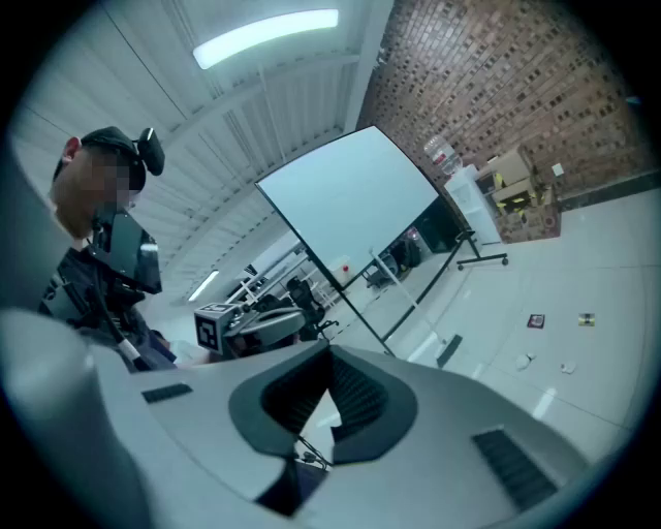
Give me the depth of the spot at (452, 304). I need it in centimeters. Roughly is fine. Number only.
113
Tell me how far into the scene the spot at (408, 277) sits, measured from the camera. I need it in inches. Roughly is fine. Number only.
89
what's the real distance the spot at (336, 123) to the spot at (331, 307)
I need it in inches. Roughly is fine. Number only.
159
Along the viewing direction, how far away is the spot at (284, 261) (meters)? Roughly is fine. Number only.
3.37
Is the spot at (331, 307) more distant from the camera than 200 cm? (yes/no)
yes
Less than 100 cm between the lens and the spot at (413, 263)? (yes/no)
no
